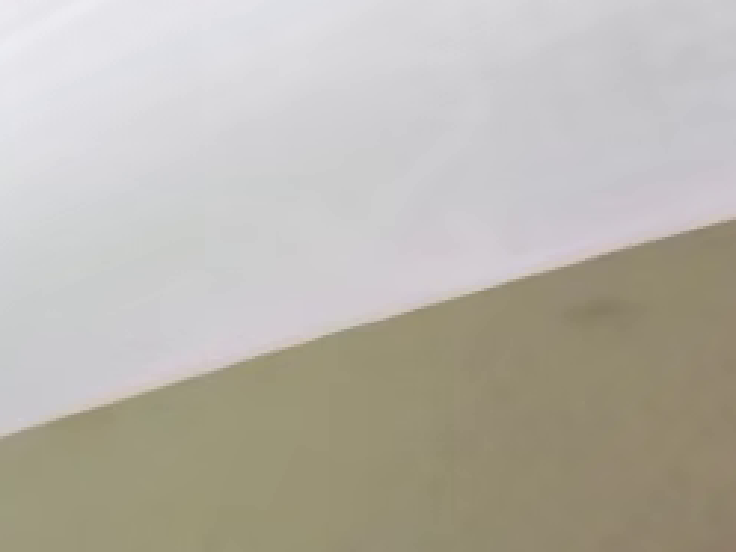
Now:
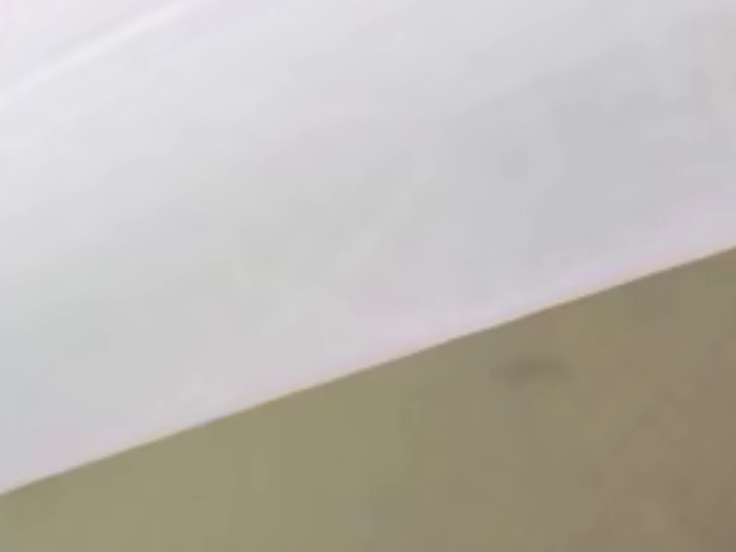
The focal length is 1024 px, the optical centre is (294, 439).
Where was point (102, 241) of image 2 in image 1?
[162, 169]
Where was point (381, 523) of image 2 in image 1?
[444, 465]
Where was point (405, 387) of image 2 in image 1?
[469, 327]
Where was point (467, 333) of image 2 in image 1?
[534, 275]
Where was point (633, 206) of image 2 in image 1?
[706, 153]
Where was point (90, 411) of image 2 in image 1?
[143, 342]
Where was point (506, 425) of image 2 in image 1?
[573, 369]
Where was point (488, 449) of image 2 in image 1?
[555, 393]
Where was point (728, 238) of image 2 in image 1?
out of view
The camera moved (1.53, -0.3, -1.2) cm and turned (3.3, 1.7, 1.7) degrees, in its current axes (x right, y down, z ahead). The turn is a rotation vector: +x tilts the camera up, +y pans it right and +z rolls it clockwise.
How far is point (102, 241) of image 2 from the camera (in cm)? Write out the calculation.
Match in image 1: (162, 169)
Lens distortion: too large to triangulate
Estimated depth ~ 53.1 cm
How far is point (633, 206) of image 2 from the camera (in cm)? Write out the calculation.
Match in image 1: (706, 153)
Lens distortion: too large to triangulate
Estimated depth ~ 50.3 cm
